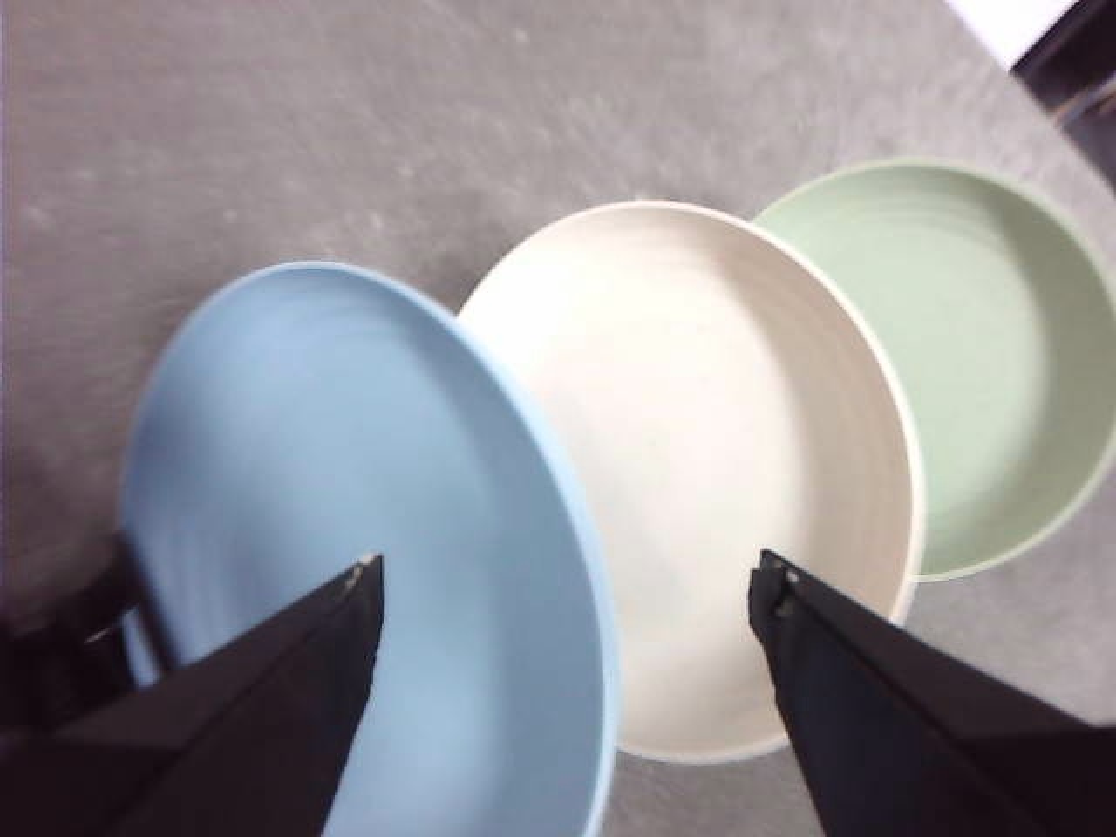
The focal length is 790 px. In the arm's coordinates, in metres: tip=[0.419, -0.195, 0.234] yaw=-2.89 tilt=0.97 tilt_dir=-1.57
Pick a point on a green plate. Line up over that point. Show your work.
Green plate: at (979, 288)
Where the gripper would land: (418, 737)
Error right in the picture ~ 0.239 m
Error up in the picture ~ 0.209 m
Picture right, in the arm's axes = (cos(yaw), sin(yaw)) = (cos(-2.89), sin(-2.89)) = (-0.969, -0.249)
Picture up, in the arm's axes = (-sin(yaw), cos(yaw)) = (0.249, -0.969)
Move = error right * picture right + error up * picture up = 0.239 * (-0.969, -0.249) + 0.209 * (0.249, -0.969) = (-0.180, -0.262) m
Target = tip + move = (0.419, -0.195) + (-0.180, -0.262) = (0.239, -0.457) m
Length of the move = sqrt((-0.180)**2 + (-0.262)**2) = 0.318 m
Already lined up (within 0.02 m)? 0.318 >= 0.02, so no
